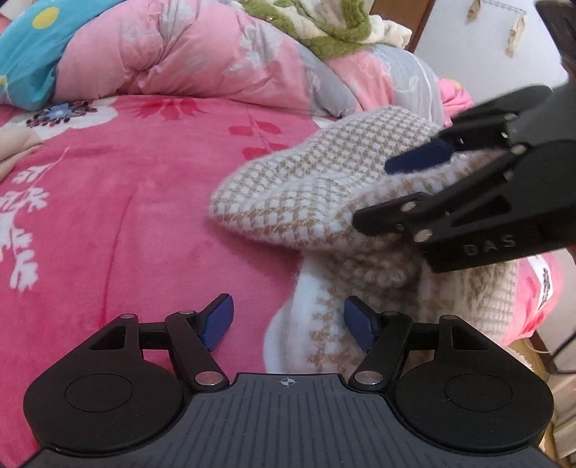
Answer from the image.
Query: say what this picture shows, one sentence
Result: A black gripper with blue pads is at a speckled knit garment on a bed with a pink floral cover.
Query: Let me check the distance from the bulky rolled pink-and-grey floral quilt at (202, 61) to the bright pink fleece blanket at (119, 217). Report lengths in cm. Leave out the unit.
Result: 35.8
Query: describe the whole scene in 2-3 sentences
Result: A bed with a pink floral cover fills most of the view, with a speckled light-coloured knit garment bunched up on the right side. Pink and grey bedding, a blue cloth and a fuzzy green-and-cream item are piled along the back. Black gripper parts with blue pads come in from the right and the bottom.
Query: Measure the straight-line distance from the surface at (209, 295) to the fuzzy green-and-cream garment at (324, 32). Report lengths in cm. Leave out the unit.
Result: 55.2
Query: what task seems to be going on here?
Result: Handling a knit garment on a bed, possibly to fold it.
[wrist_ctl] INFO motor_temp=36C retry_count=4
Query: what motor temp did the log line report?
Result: 36 C
